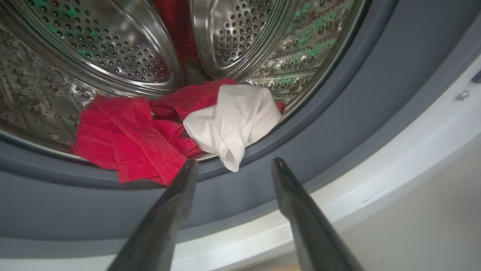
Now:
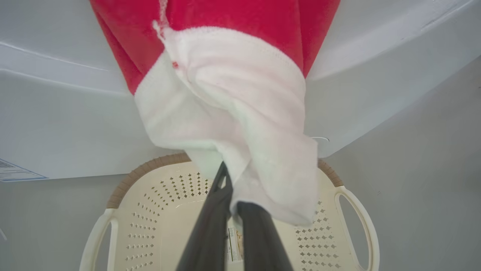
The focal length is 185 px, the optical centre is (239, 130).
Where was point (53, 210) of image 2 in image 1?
out of view
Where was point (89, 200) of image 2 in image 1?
out of view
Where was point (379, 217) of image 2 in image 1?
out of view
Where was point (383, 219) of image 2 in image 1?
out of view
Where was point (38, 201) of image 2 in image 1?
out of view
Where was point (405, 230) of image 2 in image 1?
out of view
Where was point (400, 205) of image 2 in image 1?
out of view
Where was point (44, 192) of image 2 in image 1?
out of view
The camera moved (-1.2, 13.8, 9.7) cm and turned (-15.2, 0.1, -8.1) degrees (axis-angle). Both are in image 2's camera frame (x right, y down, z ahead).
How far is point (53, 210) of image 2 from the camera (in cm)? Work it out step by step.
In image 1: out of view, so can't triangulate
Depth ≈ 30.6 cm
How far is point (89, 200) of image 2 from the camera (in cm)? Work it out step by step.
In image 1: out of view, so can't triangulate
Depth ≈ 32.4 cm
